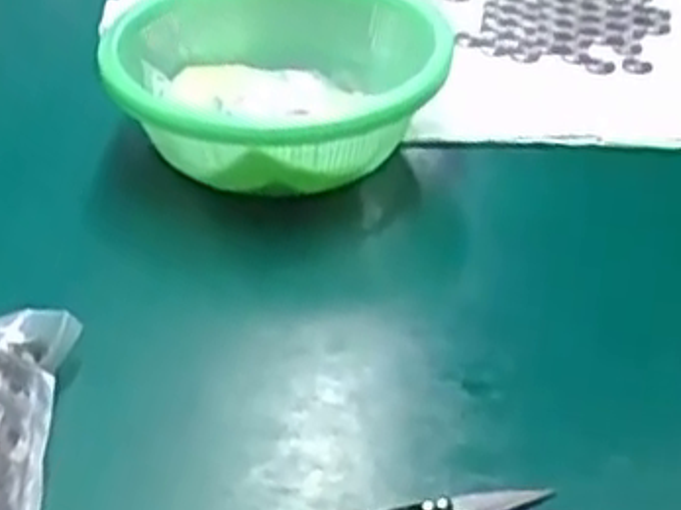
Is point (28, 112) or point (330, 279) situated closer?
point (330, 279)

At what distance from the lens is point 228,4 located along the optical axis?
0.649 m

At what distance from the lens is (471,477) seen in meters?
0.411

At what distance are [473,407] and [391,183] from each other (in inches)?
6.39

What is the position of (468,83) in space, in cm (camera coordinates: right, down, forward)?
(7.5, -10.2, 70.7)

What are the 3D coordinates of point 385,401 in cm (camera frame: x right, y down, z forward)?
(1.7, 5.5, 44.5)

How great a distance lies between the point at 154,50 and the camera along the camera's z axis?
25.20 inches

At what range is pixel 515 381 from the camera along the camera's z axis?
0.458 m

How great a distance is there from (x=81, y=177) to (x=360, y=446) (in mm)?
209

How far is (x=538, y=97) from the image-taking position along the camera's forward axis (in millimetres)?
706

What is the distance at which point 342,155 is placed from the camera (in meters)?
0.525

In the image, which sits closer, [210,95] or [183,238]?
[183,238]

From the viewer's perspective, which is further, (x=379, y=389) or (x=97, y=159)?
(x=97, y=159)

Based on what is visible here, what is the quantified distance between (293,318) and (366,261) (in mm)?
48

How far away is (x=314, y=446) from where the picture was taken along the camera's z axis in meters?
0.427

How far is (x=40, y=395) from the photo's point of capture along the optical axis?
423mm

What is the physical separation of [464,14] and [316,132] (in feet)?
0.861

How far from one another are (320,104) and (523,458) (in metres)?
0.237

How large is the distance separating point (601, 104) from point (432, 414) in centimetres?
32.9

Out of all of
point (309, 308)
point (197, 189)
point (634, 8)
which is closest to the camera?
point (309, 308)

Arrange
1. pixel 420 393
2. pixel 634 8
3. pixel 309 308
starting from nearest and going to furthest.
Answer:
pixel 420 393 → pixel 309 308 → pixel 634 8

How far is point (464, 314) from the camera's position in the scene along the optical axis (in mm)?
495

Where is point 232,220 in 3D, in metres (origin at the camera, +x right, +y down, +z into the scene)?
(-0.050, -0.016, 0.551)
